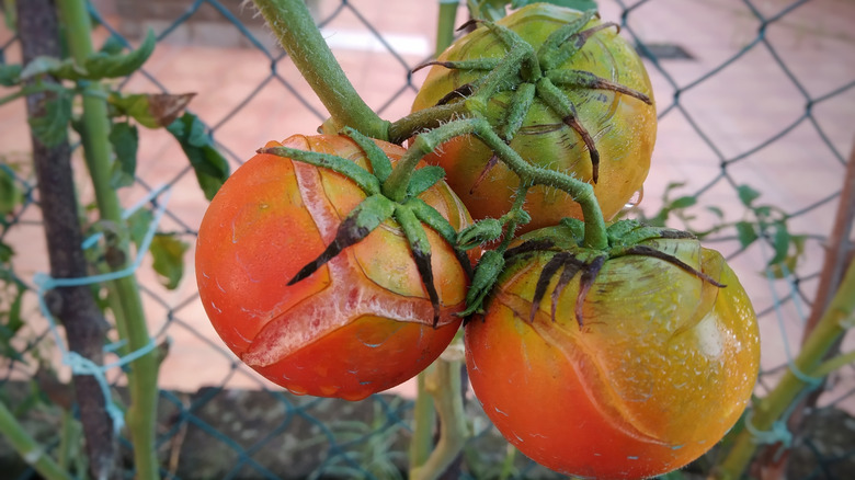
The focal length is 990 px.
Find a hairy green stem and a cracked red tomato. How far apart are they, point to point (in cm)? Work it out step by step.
Hairy green stem: pixel (510, 162), depth ≈ 25.2 cm
Cracked red tomato: pixel (339, 298), depth ≈ 24.1 cm
Gap across the image ≈ 5.4 cm
Depth gap = 25.2 - 24.1 = 1.1 cm
Total distance = sqrt(gap across the image^2 + depth gap^2) = sqrt(5.4^2 + 1.1^2) = 5.5 cm
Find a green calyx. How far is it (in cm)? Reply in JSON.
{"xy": [574, 260], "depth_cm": 25.7}
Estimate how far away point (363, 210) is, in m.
0.24
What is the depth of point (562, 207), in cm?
28.2
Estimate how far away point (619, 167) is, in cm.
28.0
